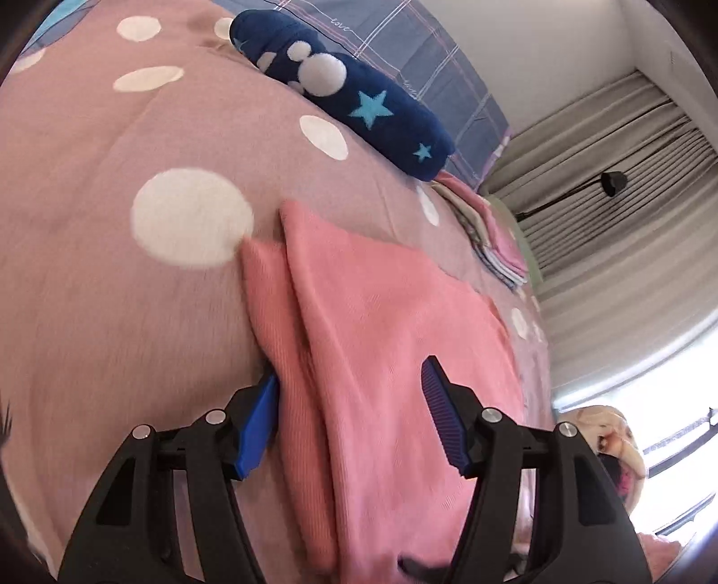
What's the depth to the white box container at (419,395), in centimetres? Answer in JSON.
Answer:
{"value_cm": null}
What's the camera depth reading for the spot at pixel (333,508), in centimetres? Answer in JSON.
Answer:
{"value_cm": 8}
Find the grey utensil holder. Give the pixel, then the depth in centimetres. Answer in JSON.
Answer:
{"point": null, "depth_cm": null}
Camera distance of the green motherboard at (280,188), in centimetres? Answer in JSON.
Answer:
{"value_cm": null}
Give the pixel coordinates of the folded salmon-pink knit garment. Answer in JSON.
Answer:
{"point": [395, 333]}
